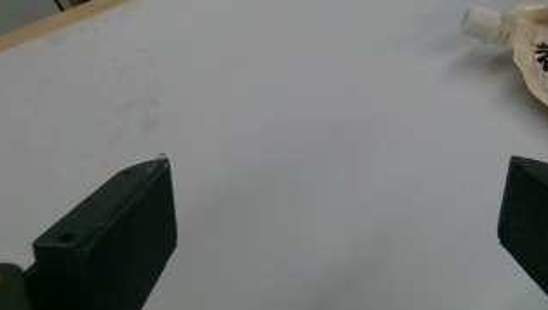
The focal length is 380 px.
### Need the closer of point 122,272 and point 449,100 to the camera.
point 122,272

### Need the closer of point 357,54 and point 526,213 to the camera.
point 526,213

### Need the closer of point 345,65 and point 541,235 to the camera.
point 541,235

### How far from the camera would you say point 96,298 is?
0.066 m

